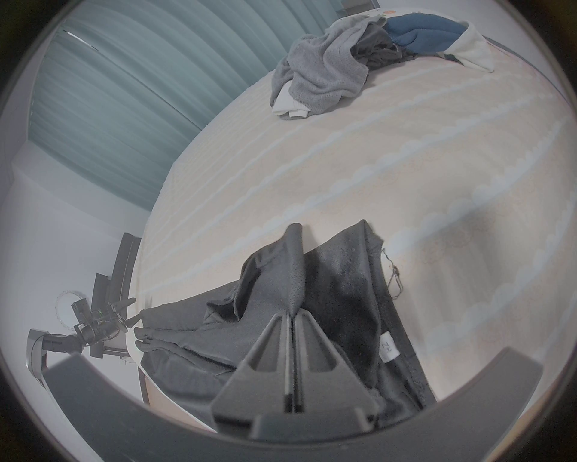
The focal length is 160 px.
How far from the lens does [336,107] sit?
0.685ft

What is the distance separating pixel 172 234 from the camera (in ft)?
1.310

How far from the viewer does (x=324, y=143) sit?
191 mm

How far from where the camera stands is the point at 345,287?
107 mm

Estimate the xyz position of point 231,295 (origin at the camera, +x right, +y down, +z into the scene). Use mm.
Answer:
(-63, 71, 159)

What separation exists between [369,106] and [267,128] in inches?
8.42

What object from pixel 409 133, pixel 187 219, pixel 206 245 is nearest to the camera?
pixel 409 133

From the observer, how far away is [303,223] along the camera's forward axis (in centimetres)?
16.2

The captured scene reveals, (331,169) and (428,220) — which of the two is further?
(331,169)

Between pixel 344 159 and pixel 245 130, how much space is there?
33.8cm

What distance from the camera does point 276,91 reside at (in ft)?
0.932

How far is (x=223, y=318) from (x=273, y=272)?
9.2 centimetres

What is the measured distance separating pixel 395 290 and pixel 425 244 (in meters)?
0.042

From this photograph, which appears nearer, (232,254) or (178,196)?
(232,254)

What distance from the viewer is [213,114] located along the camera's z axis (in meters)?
1.097

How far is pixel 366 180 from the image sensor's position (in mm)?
141

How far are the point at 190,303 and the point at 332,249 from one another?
0.797ft

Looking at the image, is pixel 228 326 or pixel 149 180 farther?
pixel 149 180

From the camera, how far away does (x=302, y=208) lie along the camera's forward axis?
0.171 meters

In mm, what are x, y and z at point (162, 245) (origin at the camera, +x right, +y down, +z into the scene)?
(-419, 45, 430)

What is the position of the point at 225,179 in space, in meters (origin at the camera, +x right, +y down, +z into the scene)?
(-0.135, -0.110, 0.309)

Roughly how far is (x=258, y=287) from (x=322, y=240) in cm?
7.8

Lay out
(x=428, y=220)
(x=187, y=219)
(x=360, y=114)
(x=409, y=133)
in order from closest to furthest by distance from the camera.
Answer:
(x=428, y=220), (x=409, y=133), (x=360, y=114), (x=187, y=219)
